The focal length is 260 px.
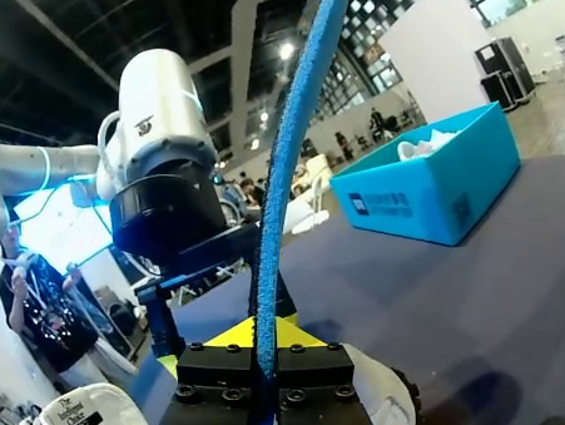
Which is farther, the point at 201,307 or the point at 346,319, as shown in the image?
the point at 201,307

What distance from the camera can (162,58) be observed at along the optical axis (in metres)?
0.260

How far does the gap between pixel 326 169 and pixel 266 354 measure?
113.57 inches

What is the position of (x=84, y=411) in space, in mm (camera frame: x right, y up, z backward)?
(-119, -121, -90)

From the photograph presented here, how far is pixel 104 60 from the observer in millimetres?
3716

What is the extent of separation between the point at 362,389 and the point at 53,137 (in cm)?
690.9

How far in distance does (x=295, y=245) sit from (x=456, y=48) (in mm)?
5563

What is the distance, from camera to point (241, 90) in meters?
6.828

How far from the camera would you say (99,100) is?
4447 millimetres

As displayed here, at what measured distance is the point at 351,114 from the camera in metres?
7.001

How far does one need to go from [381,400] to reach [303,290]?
1.303 feet

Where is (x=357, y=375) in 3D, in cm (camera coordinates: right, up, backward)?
(4.0, -8.3, -11.3)

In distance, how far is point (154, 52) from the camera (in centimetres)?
26.0

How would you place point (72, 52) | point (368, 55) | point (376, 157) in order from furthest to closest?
1. point (368, 55)
2. point (72, 52)
3. point (376, 157)

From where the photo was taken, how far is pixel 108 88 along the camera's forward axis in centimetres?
434.2

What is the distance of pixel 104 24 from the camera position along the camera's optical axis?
9.914 feet

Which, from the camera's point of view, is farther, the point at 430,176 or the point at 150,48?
the point at 150,48

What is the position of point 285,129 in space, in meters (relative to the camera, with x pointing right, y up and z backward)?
(0.001, 0.023, -0.071)

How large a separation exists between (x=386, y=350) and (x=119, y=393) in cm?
25.3

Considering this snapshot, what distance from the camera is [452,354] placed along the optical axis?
7.15 inches

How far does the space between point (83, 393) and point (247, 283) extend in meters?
0.609

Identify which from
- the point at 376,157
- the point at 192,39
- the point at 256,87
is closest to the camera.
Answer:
the point at 376,157

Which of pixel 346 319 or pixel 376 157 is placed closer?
pixel 346 319
